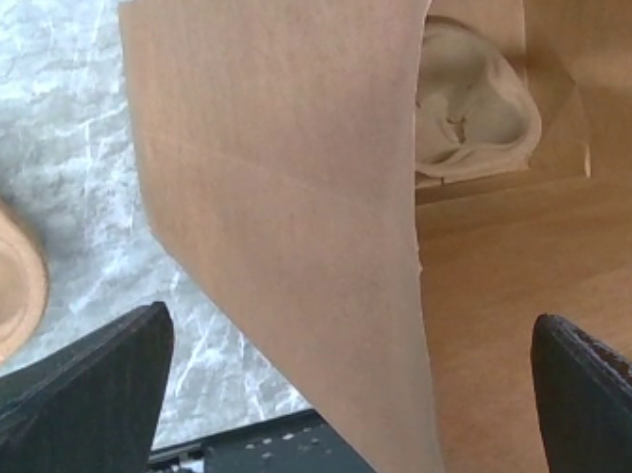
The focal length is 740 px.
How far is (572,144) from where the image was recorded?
0.445 metres

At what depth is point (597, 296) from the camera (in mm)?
255

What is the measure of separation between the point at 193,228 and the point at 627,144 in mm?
259

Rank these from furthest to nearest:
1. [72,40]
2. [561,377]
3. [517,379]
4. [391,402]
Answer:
[72,40] → [517,379] → [391,402] → [561,377]

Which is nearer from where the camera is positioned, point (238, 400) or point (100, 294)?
point (100, 294)

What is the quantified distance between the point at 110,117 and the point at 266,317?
208 millimetres

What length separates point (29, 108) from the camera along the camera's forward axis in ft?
1.243

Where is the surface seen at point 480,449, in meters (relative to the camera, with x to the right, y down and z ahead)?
(0.039, 0.051, 0.173)

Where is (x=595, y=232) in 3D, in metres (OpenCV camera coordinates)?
(0.129, -0.002, 0.332)

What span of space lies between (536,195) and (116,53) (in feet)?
0.786

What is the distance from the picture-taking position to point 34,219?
38.9 cm

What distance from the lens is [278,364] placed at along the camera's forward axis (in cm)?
22.8

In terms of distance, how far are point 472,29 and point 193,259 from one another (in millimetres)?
254

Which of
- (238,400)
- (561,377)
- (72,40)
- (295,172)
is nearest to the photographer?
(561,377)

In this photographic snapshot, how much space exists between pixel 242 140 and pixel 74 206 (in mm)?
205

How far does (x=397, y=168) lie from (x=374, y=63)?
0.066 ft

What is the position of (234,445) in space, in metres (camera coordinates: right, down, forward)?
(-0.048, 0.127, 0.453)

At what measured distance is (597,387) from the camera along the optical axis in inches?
4.00

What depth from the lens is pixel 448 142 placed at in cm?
43.9

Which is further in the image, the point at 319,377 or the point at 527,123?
the point at 527,123

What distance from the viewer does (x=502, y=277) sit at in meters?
0.285

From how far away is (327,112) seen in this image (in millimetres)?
157

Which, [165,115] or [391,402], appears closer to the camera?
[391,402]
